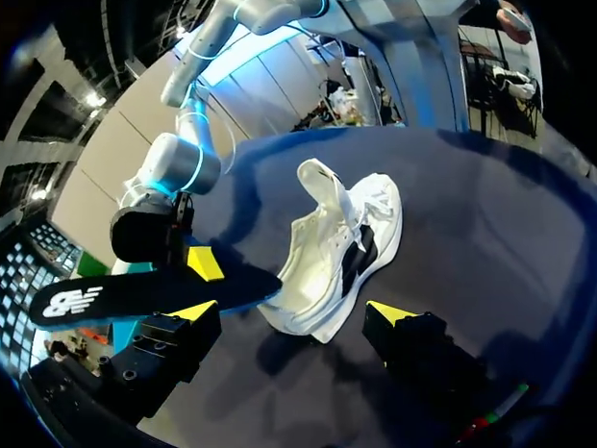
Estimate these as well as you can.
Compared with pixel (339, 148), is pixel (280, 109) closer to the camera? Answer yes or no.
no
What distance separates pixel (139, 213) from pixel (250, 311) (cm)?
26.5 centimeters
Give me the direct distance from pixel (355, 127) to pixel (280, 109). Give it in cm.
215.7 centimeters
